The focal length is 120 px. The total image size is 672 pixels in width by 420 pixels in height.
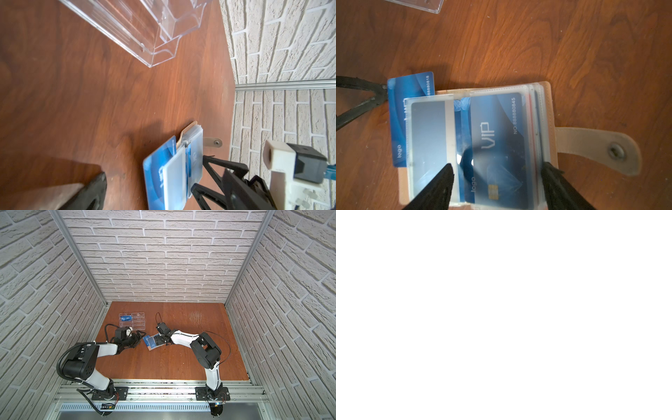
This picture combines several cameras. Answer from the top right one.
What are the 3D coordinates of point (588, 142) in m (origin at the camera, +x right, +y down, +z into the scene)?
(0.080, 0.033, 0.104)

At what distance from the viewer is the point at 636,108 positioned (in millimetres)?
99

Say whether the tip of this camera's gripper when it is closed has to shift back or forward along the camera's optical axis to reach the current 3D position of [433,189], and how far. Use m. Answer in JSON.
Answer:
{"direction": "back", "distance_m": 0.026}

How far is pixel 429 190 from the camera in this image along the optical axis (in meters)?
0.067

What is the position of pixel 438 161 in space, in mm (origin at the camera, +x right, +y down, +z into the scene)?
(-53, 48, 104)

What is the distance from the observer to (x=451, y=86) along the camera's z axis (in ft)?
0.436

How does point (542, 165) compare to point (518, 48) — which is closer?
point (542, 165)

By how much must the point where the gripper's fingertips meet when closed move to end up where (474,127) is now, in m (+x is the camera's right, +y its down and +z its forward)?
(-0.021, -0.032, 0.004)

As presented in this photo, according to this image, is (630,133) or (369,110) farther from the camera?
(369,110)

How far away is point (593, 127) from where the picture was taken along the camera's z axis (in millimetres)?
104

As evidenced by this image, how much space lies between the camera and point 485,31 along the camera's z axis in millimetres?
128

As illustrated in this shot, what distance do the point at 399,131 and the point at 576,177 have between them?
0.171 meters

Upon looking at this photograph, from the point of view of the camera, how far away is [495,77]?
124 mm

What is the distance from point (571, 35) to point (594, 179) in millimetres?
124

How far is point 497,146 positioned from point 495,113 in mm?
25

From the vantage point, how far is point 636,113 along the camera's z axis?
99 millimetres

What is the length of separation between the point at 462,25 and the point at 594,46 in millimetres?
136

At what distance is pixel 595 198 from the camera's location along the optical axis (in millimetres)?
101

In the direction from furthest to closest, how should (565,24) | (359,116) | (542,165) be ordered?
(359,116)
(565,24)
(542,165)

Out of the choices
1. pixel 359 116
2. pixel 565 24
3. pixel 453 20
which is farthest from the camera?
pixel 359 116

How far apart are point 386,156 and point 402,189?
4.2cm

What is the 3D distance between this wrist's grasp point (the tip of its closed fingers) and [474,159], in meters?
0.022

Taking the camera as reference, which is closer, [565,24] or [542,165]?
[542,165]

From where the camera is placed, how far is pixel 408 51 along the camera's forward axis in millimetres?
147

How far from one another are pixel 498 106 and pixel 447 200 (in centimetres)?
7.2

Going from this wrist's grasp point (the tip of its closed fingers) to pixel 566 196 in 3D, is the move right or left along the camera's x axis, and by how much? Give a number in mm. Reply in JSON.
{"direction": "right", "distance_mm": 37}

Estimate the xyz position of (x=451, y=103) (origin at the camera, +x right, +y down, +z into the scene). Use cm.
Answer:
(-4.1, 0.0, 10.5)
